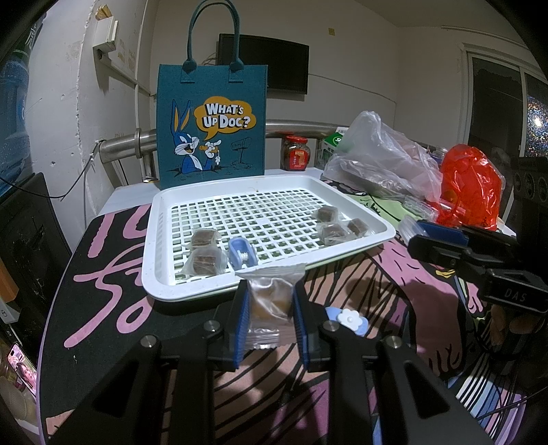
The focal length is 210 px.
<question>What distance separates pixel (395, 225) from pixel (277, 250)? Give it in inches.</question>
<answer>Roughly 9.8 inches.</answer>
<question>Please tell me the depth of pixel (277, 250) as seen from the camera. Give it in inches.</question>
<answer>Roughly 9.9 inches.</answer>
<question>Looking from the camera, how much further away is pixel (347, 89) than pixel (395, 225)? Give it in inches.</question>
<answer>Roughly 52.3 inches.</answer>
<question>What's the distance to pixel (290, 232) from the camera position? Give it in inches.</question>
<answer>Roughly 11.3 inches.</answer>
<question>does pixel (263, 132) sit closer to the lens than pixel (132, 105) does
(yes/no)</question>
<answer>Yes.</answer>
